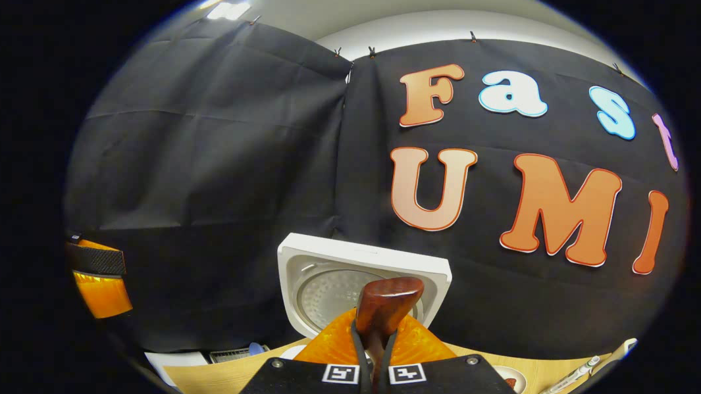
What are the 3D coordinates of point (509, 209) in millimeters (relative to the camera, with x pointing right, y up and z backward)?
(446, -30, -463)

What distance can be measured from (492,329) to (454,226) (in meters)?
0.441

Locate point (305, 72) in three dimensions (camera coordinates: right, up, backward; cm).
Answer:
(-21.9, 63.9, -77.2)

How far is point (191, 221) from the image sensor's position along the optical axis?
1.653 ft

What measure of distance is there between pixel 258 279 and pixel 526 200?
36.63 inches

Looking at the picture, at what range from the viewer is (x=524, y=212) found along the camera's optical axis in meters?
0.430

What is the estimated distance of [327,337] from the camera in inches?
3.42

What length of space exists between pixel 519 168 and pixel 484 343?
67.5 cm

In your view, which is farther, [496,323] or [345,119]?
[345,119]

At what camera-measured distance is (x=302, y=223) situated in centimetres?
80.9

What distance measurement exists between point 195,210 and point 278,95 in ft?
1.829

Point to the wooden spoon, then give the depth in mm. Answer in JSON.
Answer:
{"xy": [383, 314], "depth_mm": 83}

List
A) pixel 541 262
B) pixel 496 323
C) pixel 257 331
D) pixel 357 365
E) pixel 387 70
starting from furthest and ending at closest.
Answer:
pixel 387 70, pixel 257 331, pixel 496 323, pixel 541 262, pixel 357 365

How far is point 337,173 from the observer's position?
91.5 centimetres

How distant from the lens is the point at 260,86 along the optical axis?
0.637 meters

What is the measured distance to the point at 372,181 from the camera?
0.832 metres

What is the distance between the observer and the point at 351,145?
0.889 meters

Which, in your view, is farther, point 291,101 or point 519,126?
point 291,101
